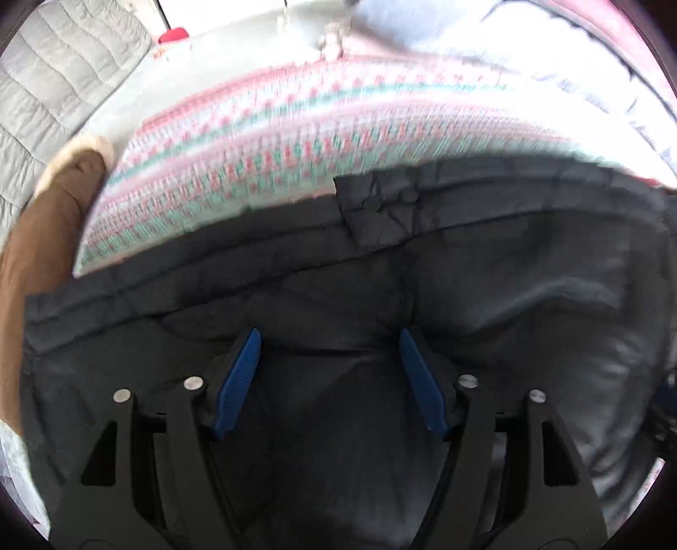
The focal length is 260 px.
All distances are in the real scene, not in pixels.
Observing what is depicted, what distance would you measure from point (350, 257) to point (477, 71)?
1.156ft

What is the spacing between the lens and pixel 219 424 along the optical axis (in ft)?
0.198

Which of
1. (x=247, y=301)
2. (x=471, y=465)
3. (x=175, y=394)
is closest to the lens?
(x=471, y=465)

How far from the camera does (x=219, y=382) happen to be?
7.4cm

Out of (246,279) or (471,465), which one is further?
(246,279)

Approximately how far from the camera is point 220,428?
0.199ft

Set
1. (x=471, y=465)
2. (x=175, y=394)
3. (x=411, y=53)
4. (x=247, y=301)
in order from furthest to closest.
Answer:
(x=411, y=53), (x=247, y=301), (x=175, y=394), (x=471, y=465)

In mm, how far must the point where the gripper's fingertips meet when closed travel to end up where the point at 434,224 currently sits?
84

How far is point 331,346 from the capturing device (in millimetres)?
116

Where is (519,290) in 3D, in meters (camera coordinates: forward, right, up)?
(0.116, 0.102, -0.011)

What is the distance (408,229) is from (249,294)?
0.296ft

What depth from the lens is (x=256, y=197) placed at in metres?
0.213

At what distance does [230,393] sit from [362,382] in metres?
0.059

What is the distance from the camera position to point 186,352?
0.115m

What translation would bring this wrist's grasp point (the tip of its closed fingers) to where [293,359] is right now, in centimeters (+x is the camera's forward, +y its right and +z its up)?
(-1.5, -1.8, -0.6)

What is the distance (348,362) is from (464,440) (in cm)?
6.9

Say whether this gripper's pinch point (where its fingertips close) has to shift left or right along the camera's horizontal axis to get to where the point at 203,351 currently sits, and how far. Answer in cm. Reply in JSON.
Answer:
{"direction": "left", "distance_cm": 6.4}

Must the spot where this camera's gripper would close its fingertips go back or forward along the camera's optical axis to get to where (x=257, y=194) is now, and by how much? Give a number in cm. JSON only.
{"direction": "forward", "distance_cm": 8.2}

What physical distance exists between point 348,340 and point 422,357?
3.8 cm

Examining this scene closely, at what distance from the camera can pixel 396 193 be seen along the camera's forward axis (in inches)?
5.72

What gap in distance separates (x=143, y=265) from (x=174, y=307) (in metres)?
0.035

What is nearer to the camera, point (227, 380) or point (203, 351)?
point (227, 380)

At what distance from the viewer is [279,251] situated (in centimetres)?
13.2

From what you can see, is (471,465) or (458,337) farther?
(458,337)

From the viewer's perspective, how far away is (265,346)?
0.118 meters

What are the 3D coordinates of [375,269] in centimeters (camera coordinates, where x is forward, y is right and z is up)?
(13.0, 2.2, 0.0)

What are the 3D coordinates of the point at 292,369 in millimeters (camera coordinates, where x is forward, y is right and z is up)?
(114, -18, -45)
